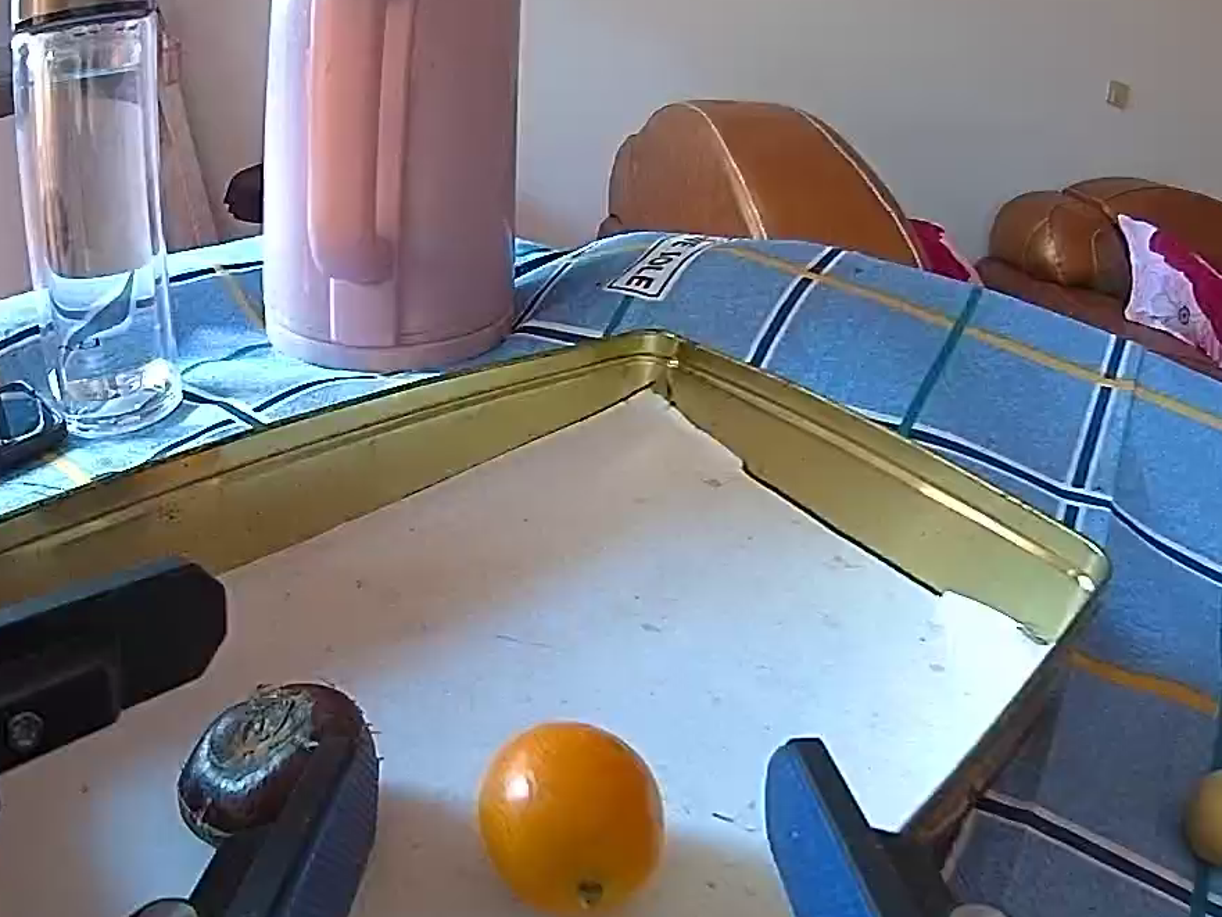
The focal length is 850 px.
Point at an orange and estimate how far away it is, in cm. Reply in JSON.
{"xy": [570, 815], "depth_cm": 15.0}
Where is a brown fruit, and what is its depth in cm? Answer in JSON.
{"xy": [265, 759], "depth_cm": 15.7}
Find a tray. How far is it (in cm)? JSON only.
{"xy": [903, 482], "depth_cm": 26.2}
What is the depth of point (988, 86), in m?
2.092
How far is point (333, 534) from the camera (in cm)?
26.7
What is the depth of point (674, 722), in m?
0.214
